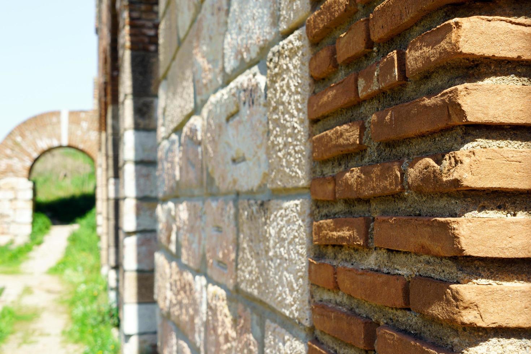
The rough stone block at (289, 113) and the red brick at (374, 286): which one is nearer to the camera?

red brick

Could you work out the distance between the rough stone block at (289, 113) and the red brick at (374, 286)? Use meters. Just the number.

0.48

Determine the length of the rough stone block at (289, 113). Use meters. Just the number.

0.32

